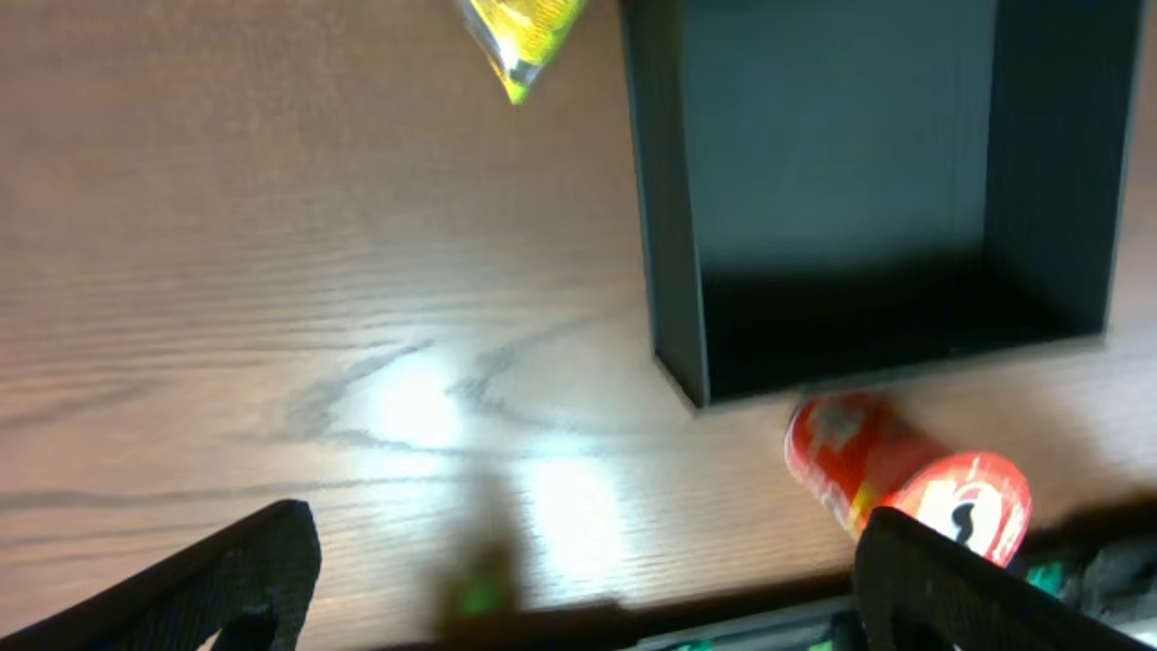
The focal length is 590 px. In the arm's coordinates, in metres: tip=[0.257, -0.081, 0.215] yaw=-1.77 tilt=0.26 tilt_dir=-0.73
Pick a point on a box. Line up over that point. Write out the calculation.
Box: pixel (881, 138)
Going straight down, the gripper lands at: (526, 290)
Offset right in the picture ≈ 0.189 m
Offset up in the picture ≈ 0.082 m
Picture right, in the arm's axes = (cos(yaw), sin(yaw)) = (cos(-1.77), sin(-1.77)) = (-0.198, -0.980)
Picture up, in the arm's axes = (-sin(yaw), cos(yaw)) = (0.980, -0.198)
Move = offset right × picture right + offset up × picture up = 0.189 × (-0.198, -0.980) + 0.082 × (0.980, -0.198) = (0.043, -0.201) m
New position = tip + move = (0.257, -0.081) + (0.043, -0.201) = (0.300, -0.282) m
Distance to move = √(0.043² + (-0.201)²) = 0.206 m
Lined up before the move (within 0.02 m)? 0.206 ≥ 0.02, so no
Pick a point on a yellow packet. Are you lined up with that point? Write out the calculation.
Yellow packet: pixel (519, 28)
Going straight down, the gripper lands at: (526, 290)
Offset right in the picture ≈ -0.003 m
Offset up in the picture ≈ 0.120 m
Picture right, in the arm's axes = (cos(yaw), sin(yaw)) = (cos(-1.77), sin(-1.77)) = (-0.198, -0.980)
Picture up, in the arm's axes = (-sin(yaw), cos(yaw)) = (0.980, -0.198)
Move = offset right × picture right + offset up × picture up = -0.003 × (-0.198, -0.980) + 0.120 × (0.980, -0.198) = (0.118, -0.021) m
New position = tip + move = (0.257, -0.081) + (0.118, -0.021) = (0.375, -0.102) m
Distance to move = √(0.118² + (-0.021)²) = 0.120 m
Lined up (within 0.02 m)? 0.120 ≥ 0.02, so no
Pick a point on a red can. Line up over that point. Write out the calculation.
Red can: pixel (870, 463)
Going straight down, the gripper lands at: (526, 290)
Offset right in the picture ≈ 0.162 m
Offset up in the picture ≈ -0.073 m
Picture right, in the arm's axes = (cos(yaw), sin(yaw)) = (cos(-1.77), sin(-1.77)) = (-0.198, -0.980)
Picture up, in the arm's axes = (-sin(yaw), cos(yaw)) = (0.980, -0.198)
Move = offset right × picture right + offset up × picture up = 0.162 × (-0.198, -0.980) + (-0.073) × (0.980, -0.198) = (-0.104, -0.144) m
New position = tip + move = (0.257, -0.081) + (-0.104, -0.144) = (0.153, -0.225) m
Distance to move = √((-0.104)² + (-0.144)²) = 0.178 m
Lined up before the move (within 0.02 m)? 0.178 ≥ 0.02, so no
